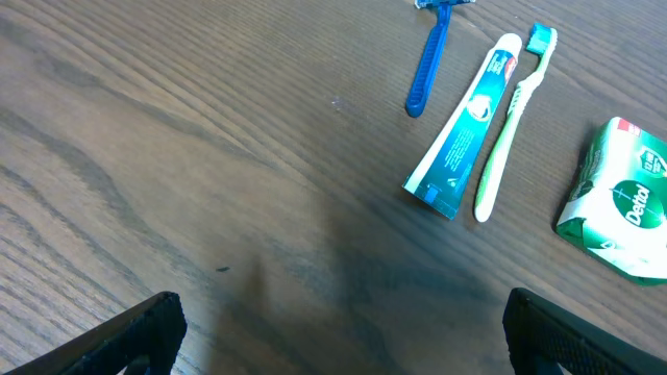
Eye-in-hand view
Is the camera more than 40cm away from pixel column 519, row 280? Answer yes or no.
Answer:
no
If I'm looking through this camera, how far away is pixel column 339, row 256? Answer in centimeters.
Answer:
17.4cm, roughly.
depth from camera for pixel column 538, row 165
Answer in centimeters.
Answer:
21.5cm.
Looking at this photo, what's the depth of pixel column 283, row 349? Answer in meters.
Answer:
It's about 0.153m away.
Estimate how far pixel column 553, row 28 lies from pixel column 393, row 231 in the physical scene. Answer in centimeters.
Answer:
Around 23.3cm, point to point.
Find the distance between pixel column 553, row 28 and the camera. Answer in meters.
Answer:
0.275m or so.
